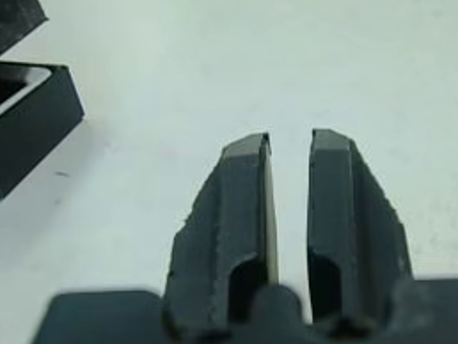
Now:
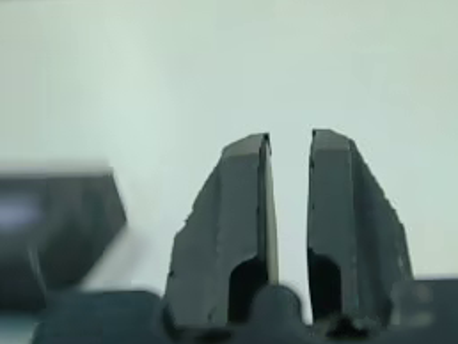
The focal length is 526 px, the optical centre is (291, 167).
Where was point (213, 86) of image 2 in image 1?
out of view
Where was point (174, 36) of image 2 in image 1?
out of view
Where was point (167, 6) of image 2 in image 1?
out of view
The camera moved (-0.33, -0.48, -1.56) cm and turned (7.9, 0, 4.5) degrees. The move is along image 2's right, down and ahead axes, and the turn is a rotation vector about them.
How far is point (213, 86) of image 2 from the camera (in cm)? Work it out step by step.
Same point in image 1: out of view, so can't triangulate
Estimated depth ≈ 34.3 cm
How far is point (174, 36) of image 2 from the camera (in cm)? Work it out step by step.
Same point in image 1: out of view, so can't triangulate
Estimated depth ≈ 46.0 cm
